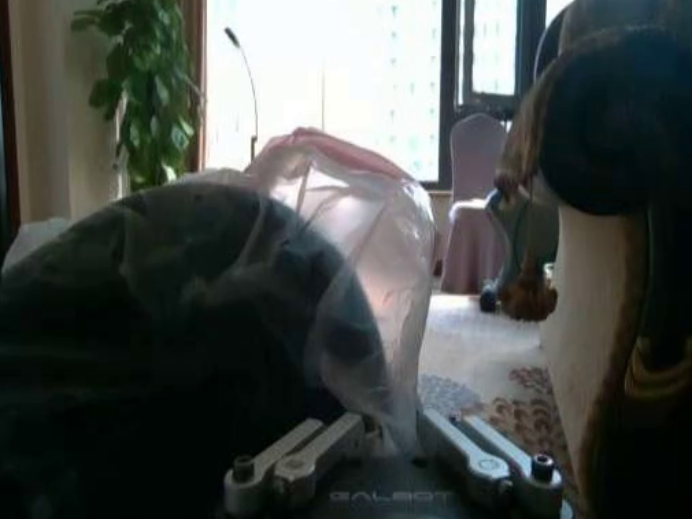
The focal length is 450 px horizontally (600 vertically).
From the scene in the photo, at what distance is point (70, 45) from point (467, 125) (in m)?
2.769

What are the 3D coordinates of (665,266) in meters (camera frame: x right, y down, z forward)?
(0.478, 0.008, 0.657)

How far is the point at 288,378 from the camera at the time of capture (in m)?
0.198

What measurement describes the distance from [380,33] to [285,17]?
748 mm

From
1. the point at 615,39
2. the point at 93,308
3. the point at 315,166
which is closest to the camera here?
the point at 93,308

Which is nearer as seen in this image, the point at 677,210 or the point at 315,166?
the point at 315,166

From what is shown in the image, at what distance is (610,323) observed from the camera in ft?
2.370

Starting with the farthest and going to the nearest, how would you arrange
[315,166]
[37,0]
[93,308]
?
[37,0] → [315,166] → [93,308]

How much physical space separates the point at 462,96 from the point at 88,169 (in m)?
2.746

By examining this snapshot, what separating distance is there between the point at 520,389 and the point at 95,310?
4.471ft

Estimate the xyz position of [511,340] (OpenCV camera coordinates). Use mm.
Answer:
(680, 250, 1819)

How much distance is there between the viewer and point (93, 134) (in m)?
3.247

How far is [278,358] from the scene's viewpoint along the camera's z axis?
19.6 cm

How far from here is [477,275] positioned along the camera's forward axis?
2663 mm

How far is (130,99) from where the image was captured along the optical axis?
118.29 inches

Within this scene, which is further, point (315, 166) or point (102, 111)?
point (102, 111)

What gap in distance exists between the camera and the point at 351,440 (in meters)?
0.168

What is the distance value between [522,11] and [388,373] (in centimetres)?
343.8

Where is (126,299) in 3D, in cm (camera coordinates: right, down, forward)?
(-9.2, 1.3, 18.8)

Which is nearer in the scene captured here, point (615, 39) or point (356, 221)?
point (356, 221)

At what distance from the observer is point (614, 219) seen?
2.469ft

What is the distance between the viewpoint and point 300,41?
3474 mm

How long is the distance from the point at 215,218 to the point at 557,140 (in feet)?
2.026
